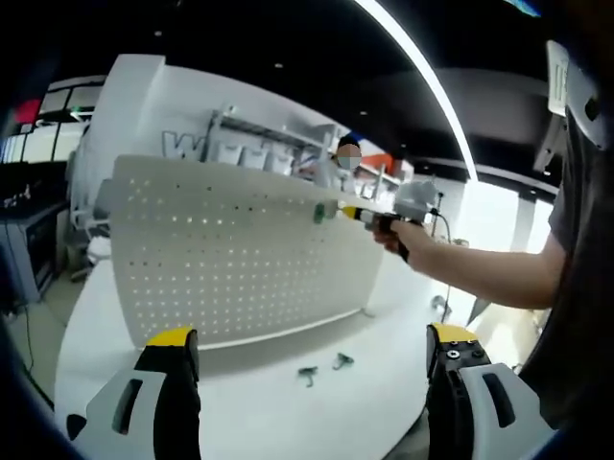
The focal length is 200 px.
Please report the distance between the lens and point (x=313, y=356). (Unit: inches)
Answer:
Its depth is about 16.4 in.
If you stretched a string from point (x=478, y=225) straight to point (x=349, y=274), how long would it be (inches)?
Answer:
Around 193.8 in.
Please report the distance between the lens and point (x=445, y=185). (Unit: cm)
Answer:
Point (x=445, y=185) sits about 438.0 cm away.
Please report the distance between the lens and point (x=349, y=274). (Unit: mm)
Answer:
About 569 mm.
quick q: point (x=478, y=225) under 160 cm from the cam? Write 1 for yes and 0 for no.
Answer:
0
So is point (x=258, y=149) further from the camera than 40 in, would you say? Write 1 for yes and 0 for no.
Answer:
1
